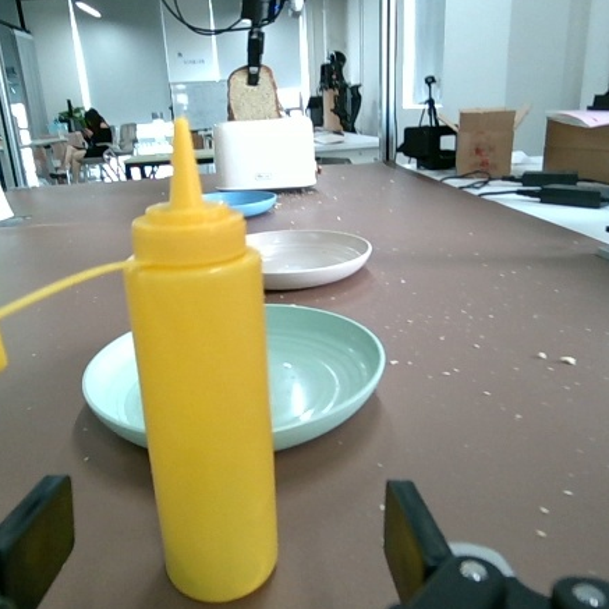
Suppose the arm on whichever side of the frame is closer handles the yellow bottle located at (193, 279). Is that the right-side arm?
No.
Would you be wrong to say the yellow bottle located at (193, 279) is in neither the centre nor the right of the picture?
No.
